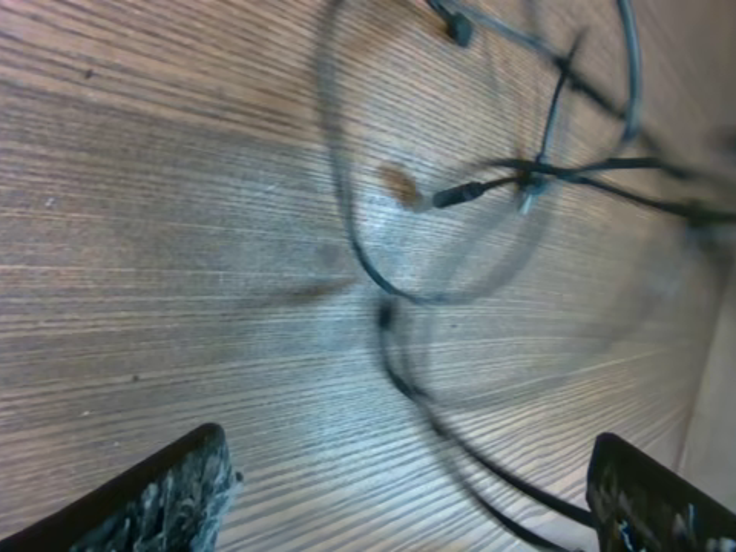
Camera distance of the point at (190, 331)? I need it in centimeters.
17.1 cm
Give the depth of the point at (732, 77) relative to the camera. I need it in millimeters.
515 mm
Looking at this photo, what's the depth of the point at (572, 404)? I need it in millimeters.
408 mm
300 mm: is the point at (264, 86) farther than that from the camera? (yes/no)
no
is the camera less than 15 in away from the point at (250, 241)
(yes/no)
yes
